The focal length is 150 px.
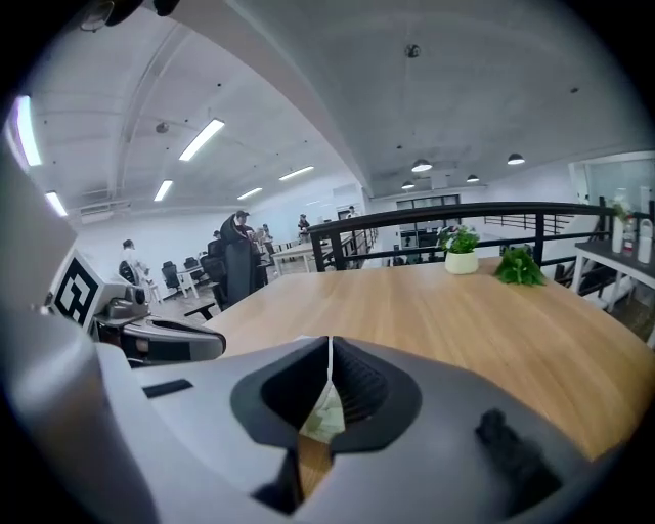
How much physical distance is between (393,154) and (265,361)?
18.299ft

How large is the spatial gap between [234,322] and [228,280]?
2.457 feet

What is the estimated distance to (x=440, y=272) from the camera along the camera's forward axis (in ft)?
1.73

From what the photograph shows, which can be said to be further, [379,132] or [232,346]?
[379,132]

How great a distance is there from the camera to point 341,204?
5.42 m

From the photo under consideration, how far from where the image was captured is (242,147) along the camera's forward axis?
3.28 metres

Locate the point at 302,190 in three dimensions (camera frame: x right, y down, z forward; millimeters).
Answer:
(-1035, -2607, 5406)

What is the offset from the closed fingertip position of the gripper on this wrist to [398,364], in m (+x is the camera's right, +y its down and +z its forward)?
(0.039, -0.004, -0.046)

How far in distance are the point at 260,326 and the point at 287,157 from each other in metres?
5.49

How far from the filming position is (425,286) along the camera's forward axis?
461 millimetres

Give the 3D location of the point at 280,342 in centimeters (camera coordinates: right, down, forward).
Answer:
(-11.6, 19.2, 33.1)

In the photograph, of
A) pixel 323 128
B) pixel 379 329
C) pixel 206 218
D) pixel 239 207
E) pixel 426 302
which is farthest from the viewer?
pixel 239 207

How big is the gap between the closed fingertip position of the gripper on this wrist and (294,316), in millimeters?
367

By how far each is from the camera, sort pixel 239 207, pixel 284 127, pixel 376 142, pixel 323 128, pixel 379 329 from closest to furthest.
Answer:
1. pixel 379 329
2. pixel 323 128
3. pixel 284 127
4. pixel 376 142
5. pixel 239 207

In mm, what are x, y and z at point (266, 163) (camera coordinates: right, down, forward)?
(-2126, -3268, 4452)

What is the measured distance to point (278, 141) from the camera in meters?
3.56

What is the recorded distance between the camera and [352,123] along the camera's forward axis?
111.20 inches

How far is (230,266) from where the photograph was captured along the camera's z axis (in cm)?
100.5

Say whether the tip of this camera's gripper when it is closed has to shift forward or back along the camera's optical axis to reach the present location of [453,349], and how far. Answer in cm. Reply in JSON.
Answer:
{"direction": "forward", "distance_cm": 10.4}

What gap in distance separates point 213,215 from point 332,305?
21.380 feet

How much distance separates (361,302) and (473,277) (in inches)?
16.04

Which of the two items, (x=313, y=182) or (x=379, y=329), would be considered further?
(x=313, y=182)

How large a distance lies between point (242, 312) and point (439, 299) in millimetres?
654

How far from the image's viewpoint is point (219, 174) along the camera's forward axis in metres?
4.11

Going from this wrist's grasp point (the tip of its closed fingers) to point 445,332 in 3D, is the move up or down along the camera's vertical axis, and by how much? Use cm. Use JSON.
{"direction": "down", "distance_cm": 9.2}

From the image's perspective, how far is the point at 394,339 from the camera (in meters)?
0.28

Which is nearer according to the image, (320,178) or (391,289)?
(391,289)
